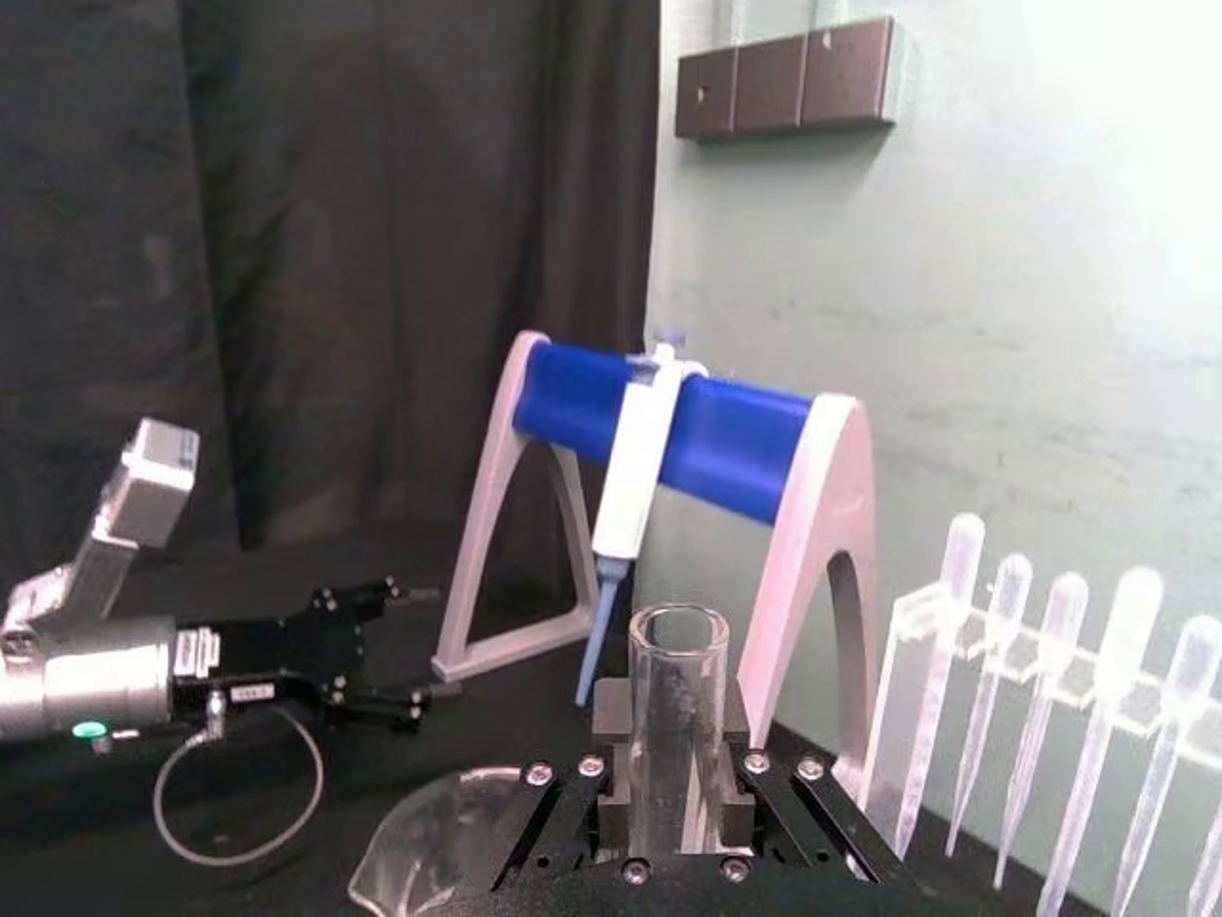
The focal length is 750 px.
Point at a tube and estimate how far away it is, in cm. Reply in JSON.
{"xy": [684, 803], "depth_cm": 13.9}
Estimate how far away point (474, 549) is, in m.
0.592
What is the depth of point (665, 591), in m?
1.092
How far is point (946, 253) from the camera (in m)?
0.724
